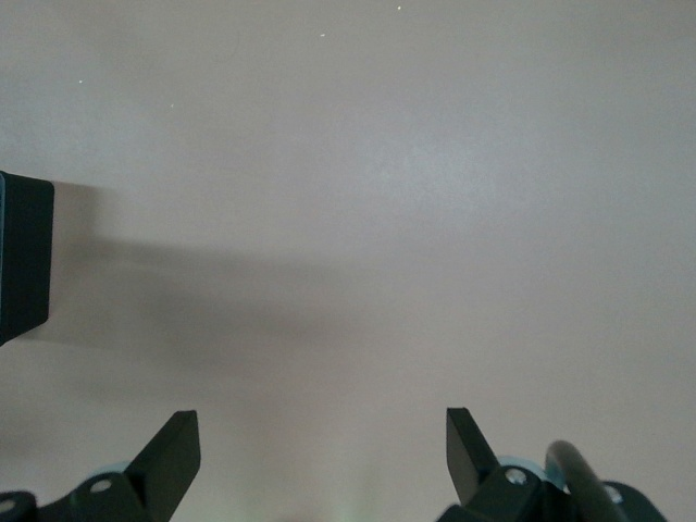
(1) Estimate the true distance between the spot at x=301, y=228 and the spot at x=498, y=253. Give it in centimetres. Format: JSON
Solution: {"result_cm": 29.5}
(2) Estimate the true distance between the black block at pixel x=21, y=255 and the spot at x=220, y=452. Give it in centimetres. Format: JSON
Solution: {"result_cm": 41.2}
(3) Estimate the true distance between the spot at x=660, y=181 and the spot at x=585, y=151. Give it in centimetres. Format: JSON
Solution: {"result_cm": 11.8}
(4) Estimate the true distance between the spot at x=201, y=72 and the spot at x=591, y=16. Give it in centimetres. Format: JSON
Solution: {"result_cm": 55.1}
(5) Judge whether the spot at x=498, y=253 lies more than 40 centimeters away from the camera. Format: JSON
Solution: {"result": true}
(6) Which is farther from the spot the photo was taken from, the spot at x=220, y=452 or the spot at x=591, y=16? Format: JSON
Solution: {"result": "spot at x=220, y=452"}
(7) the depth at the black block at pixel x=21, y=255, in centimetres? Format: JSON
Solution: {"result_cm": 56.4}
